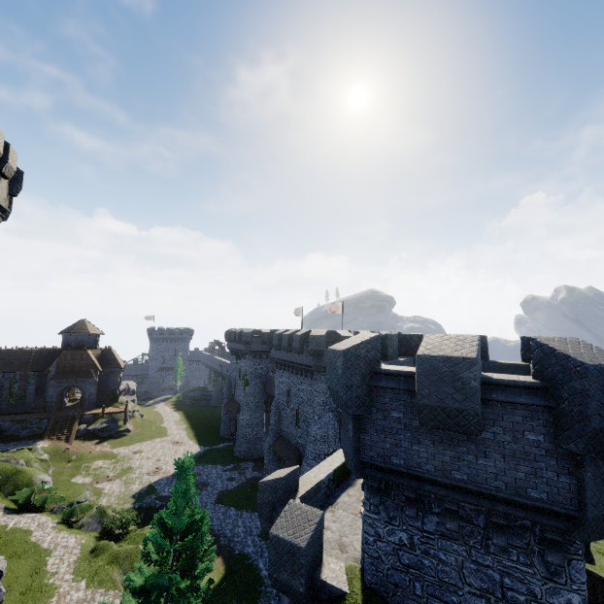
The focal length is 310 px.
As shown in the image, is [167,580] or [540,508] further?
[167,580]

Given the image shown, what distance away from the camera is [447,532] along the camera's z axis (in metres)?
7.99

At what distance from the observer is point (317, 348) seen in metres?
26.4

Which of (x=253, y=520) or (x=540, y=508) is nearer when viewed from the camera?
(x=540, y=508)

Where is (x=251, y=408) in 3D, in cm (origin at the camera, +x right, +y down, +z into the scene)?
(-710, 1496, 4337)

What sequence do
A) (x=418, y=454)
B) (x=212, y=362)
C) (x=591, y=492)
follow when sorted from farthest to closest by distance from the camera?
(x=212, y=362) > (x=418, y=454) > (x=591, y=492)

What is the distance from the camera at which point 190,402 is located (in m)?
70.8

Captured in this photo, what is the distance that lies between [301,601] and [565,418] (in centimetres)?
902

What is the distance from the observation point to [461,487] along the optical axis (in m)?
7.48

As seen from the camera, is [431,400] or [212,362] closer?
[431,400]

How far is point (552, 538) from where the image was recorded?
6.64 m

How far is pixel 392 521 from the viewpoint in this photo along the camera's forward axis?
872cm

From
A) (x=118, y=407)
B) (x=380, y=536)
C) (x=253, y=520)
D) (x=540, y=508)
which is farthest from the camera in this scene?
(x=118, y=407)

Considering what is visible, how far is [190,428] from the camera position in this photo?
2093 inches

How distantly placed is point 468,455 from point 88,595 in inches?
901

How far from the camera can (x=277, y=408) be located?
3385cm

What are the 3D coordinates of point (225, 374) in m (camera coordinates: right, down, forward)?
(-15.93, 15.35, 65.03)

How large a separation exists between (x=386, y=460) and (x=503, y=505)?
2681 millimetres

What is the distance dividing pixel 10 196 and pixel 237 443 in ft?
123

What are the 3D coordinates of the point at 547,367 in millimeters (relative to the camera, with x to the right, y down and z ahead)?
(5400, 1468, 6852)

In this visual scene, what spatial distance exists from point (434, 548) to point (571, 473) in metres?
3.92

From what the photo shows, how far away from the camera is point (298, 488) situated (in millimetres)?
13619

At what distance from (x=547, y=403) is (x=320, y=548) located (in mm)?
8140
